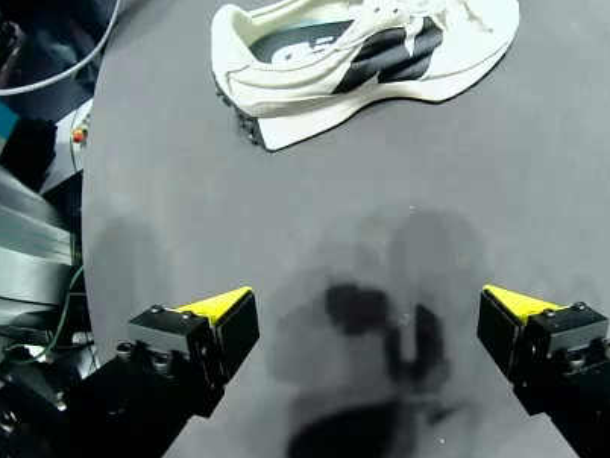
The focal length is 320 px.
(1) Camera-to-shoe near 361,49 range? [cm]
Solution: 19.4
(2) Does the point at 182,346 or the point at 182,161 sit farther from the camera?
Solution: point at 182,161
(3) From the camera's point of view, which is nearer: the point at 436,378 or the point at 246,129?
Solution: point at 436,378
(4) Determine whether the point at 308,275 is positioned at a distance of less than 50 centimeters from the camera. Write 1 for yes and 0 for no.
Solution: 1
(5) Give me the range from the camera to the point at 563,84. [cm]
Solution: 21.9
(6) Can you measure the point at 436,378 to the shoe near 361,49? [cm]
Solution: 24.8
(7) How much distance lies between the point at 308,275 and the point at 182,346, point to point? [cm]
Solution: 17.7
